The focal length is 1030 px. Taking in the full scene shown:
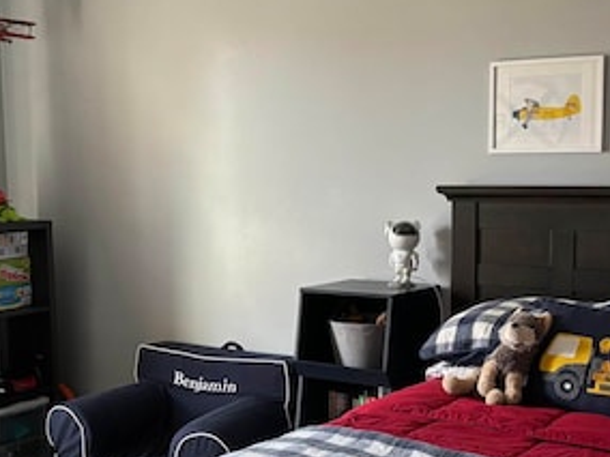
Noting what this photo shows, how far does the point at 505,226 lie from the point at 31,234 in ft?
6.99

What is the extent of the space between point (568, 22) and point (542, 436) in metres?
1.50

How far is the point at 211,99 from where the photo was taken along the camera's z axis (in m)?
4.25

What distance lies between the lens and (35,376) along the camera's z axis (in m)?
4.53

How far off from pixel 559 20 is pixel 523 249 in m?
0.76

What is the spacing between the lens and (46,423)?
4114 millimetres

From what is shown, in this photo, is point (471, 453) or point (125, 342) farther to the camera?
point (125, 342)

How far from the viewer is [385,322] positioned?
3.48 metres

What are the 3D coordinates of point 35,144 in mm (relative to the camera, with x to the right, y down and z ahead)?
(-1265, -392, 4795)

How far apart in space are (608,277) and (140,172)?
6.86 ft

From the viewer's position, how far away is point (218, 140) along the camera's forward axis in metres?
4.25

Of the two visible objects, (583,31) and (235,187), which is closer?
(583,31)

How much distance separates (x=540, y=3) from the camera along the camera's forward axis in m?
3.48

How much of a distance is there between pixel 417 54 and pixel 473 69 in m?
0.22

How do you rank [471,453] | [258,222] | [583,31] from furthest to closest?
[258,222]
[583,31]
[471,453]

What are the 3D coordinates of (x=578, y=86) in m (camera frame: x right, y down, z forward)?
(0.89, -0.46, 3.41)

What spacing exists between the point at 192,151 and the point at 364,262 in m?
0.94

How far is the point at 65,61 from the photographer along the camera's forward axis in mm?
4650

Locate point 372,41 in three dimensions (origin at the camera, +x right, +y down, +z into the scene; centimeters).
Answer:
(24, -68, 382)

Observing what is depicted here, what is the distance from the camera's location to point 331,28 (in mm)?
3912

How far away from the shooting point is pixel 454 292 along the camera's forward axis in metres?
3.58

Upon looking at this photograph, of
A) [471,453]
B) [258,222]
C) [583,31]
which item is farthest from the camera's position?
[258,222]
